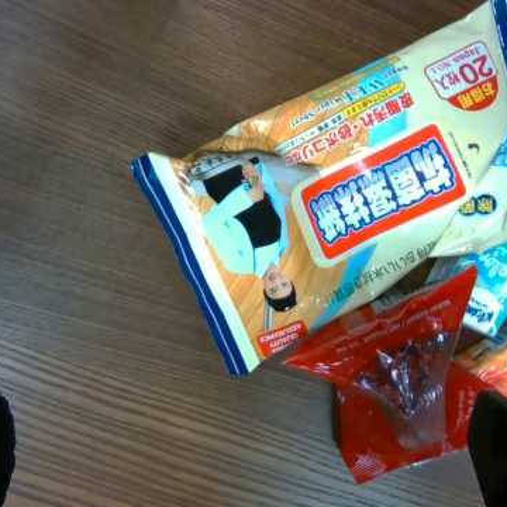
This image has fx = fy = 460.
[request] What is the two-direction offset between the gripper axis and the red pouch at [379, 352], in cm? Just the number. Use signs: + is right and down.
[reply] 7.3, 7.9
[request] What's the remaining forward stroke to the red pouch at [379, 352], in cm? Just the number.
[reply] 12.2
